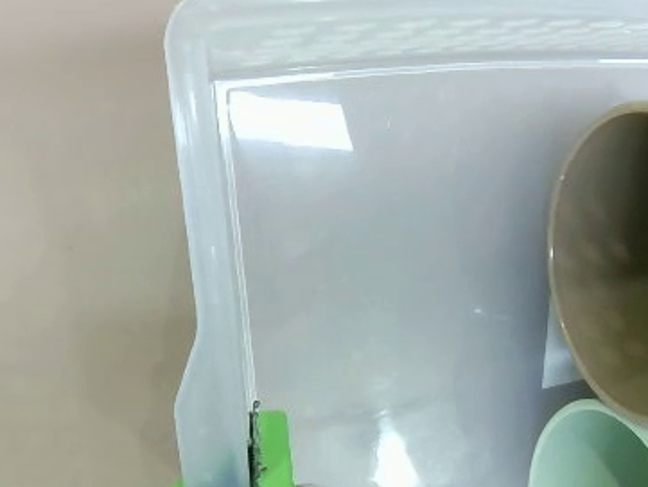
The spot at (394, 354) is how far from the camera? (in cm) 20.0
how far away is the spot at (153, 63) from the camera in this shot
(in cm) 20.4
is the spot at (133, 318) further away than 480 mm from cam No
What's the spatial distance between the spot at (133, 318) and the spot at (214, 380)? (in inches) 4.3
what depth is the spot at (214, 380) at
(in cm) 12.4
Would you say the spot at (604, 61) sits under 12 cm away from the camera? No
